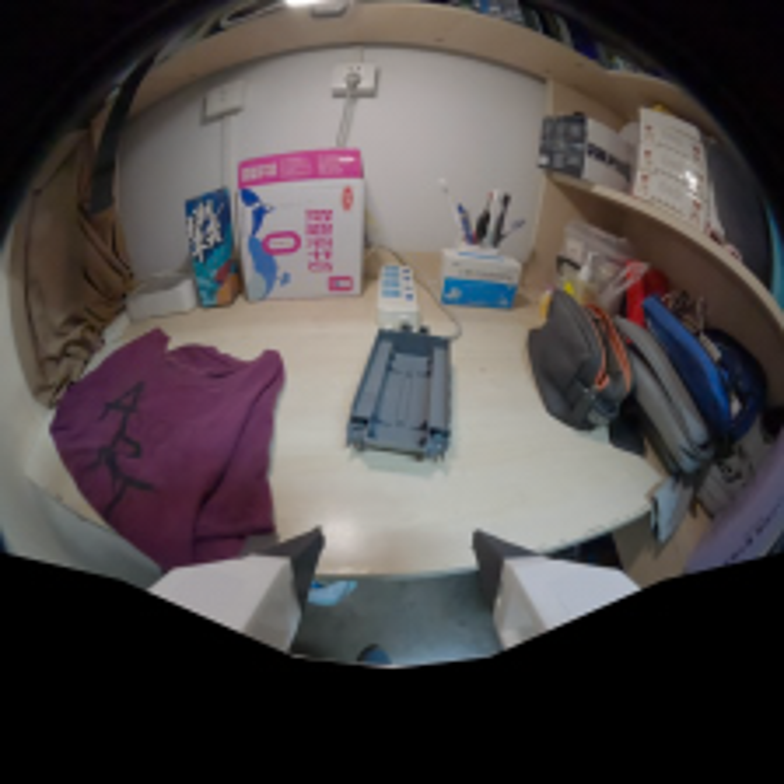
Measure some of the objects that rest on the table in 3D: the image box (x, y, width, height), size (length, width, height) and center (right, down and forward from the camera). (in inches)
- gray plastic tray: [346, 329, 106, 129], [6.6, 3.7, 1.4], [0.6, 0.0, 13.2] in

